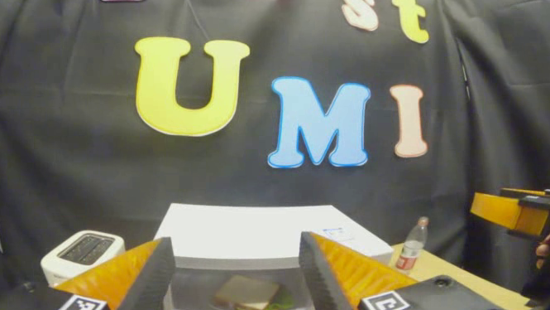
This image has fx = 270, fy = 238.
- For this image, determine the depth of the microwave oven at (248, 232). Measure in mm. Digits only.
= 488
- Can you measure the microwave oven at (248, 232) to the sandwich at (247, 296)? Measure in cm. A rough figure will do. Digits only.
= 19
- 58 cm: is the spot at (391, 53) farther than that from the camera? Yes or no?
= yes
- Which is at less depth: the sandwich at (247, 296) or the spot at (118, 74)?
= sandwich at (247, 296)
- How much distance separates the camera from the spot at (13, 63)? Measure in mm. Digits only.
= 460
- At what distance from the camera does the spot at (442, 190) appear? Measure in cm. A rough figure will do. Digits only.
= 99
